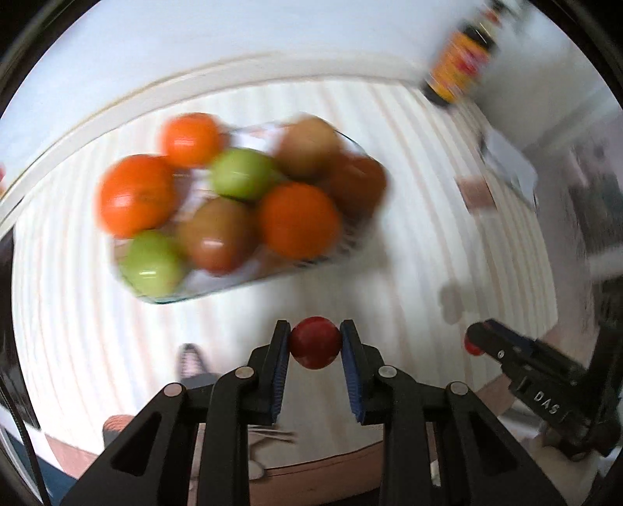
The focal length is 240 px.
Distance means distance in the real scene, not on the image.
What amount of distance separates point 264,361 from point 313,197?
0.137 metres

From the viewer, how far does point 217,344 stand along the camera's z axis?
8.17 inches

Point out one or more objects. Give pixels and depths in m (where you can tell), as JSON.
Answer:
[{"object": "clear glass dish", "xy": [217, 286]}, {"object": "small red fruit", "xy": [314, 347], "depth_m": 0.106}, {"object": "striped tablecloth", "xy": [409, 194], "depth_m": 0.266}]

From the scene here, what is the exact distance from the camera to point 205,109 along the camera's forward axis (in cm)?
25.8

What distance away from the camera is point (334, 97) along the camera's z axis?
0.285 m

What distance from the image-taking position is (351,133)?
27.4cm

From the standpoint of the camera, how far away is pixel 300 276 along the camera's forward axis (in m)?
0.230

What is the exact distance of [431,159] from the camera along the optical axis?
11.19 inches

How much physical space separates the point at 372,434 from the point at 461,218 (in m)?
0.287

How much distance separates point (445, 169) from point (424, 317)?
21.1 cm

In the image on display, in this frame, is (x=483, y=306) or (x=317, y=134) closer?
(x=317, y=134)

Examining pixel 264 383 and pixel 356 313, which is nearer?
pixel 264 383

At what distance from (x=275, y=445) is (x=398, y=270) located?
0.227 m

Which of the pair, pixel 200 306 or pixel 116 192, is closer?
pixel 116 192

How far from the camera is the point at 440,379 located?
0.226 metres

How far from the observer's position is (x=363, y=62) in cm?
27.7

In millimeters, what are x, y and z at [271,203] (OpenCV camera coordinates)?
(-33, -47, 182)

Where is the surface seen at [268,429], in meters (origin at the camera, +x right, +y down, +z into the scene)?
(-0.045, 0.166, 0.195)
